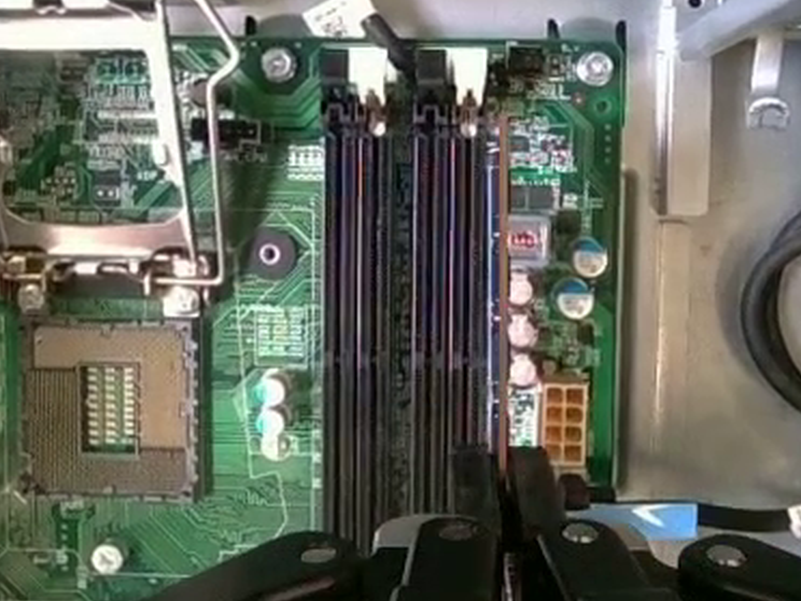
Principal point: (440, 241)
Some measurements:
Roughly where is the CPU socket relative to the camera, in cm? Use x right, y down, z forward for the axes and give x, y, z.
Answer: (-7.6, 3.8, 19.7)
In the camera's frame, with x right, y down, z forward, what is the (x, y, z) position of the small orange connector in cm?
Answer: (2.7, 3.8, 18.6)
